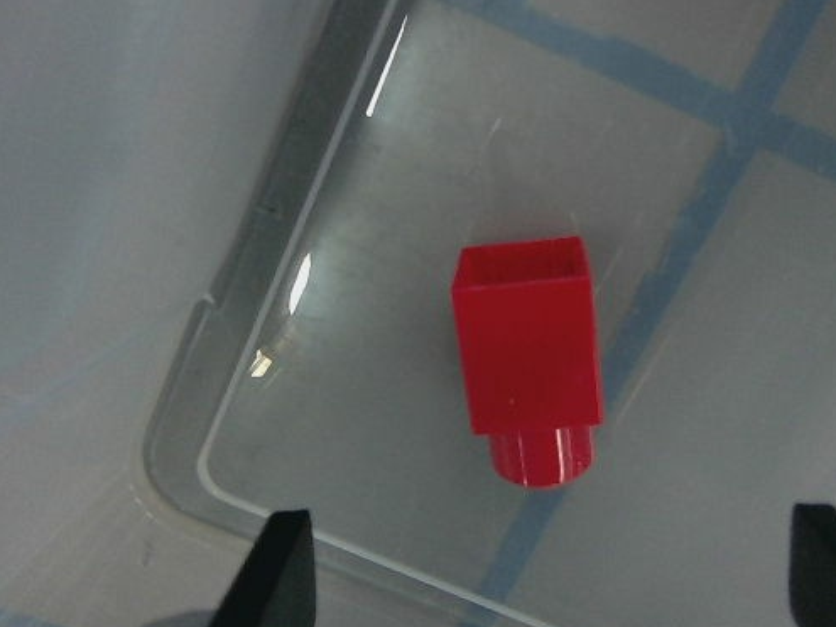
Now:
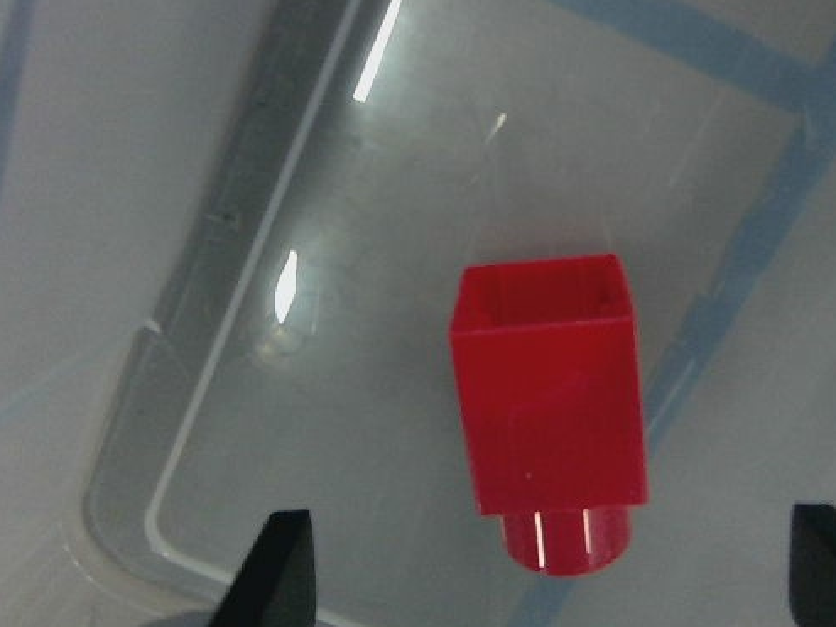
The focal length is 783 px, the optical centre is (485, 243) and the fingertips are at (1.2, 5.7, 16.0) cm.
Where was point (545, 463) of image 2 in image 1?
[524, 391]
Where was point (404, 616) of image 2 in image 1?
[412, 544]
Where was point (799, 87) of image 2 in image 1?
[721, 107]
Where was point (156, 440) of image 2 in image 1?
[208, 394]
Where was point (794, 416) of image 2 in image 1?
[725, 370]
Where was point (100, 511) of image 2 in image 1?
[158, 457]
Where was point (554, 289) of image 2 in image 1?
[531, 262]
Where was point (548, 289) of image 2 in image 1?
[526, 262]
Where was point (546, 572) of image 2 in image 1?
[527, 484]
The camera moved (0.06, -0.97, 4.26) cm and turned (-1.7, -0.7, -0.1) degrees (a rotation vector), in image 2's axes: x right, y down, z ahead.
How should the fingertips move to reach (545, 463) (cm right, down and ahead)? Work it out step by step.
In image 1: (524, 391)
Lens distortion: small
With the camera's turn undone = (524, 391) rotated by (1.7, 0.7, 0.1) degrees = (533, 367)
Parallax in y = 367 - 463 = -96 px
Pixels from centre = 367 - 243 = 124 px
Depth = (focal length * move down - pixels from centre * move ahead) / parallax = (783 * (-0.97) - 124 * 4.26) / (-96) = (-759.51 - 528.24) / (-96) = -1287.75 / (-96) = 13.4 cm
Right of the camera = (x - centre x) * depth / focal length = (545 - 485) * 13.4 / 783 = 1.0 cm
Down from the camera = (y - centre y) * depth / focal length = (463 - 243) * 13.4 / 783 = 3.8 cm
From the fingertips = (right, down, depth) - fingertips = (1.0, 3.8, 13.4) - (1.2, 5.7, 16.0) = (-0.2, -1.9, -2.6) cm
Would closing now pinch that exact spot? no
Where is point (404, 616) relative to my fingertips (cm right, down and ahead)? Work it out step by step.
In image 1: (412, 544)
Lens distortion: small
With the camera's turn undone = (412, 544) rotated by (1.7, 0.7, 0.1) degrees = (422, 517)
Parallax in y = 517 - 616 = -99 px
Pixels from centre = 517 - 243 = 274 px
Depth = (focal length * move down - pixels from centre * move ahead) / parallax = (783 * (-0.97) - 274 * 4.26) / (-99) = (-759.51 - 1167.24) / (-99) = -1926.75 / (-99) = 19.5 cm
Right of the camera = (x - centre x) * depth / focal length = (404 - 485) * 19.5 / 783 = -2.0 cm
Down from the camera = (y - centre y) * depth / focal length = (616 - 243) * 19.5 / 783 = 9.3 cm
From the fingertips = (right, down, depth) - fingertips = (-2.0, 9.3, 19.5) - (1.2, 5.7, 16.0) = (-3.2, 3.6, 3.5) cm
Would closing now pinch that exact spot? no
